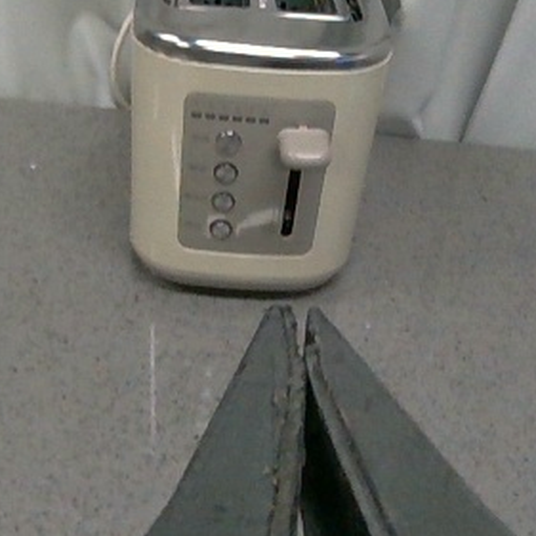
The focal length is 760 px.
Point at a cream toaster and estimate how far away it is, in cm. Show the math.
Position in the image: (210, 58)
Edge pixels: (132, 101), (376, 113)
Apparent size = √((376 - 132)² + (113 - 101)²) = 244 px
Actual size ≈ 14.2 cm
Distance = focal length × actual size / apparent size = 760 × 14.2 / 244 = 44.2 cm
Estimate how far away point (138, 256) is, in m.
0.511
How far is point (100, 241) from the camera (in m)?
0.558
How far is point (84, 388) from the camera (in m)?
0.439
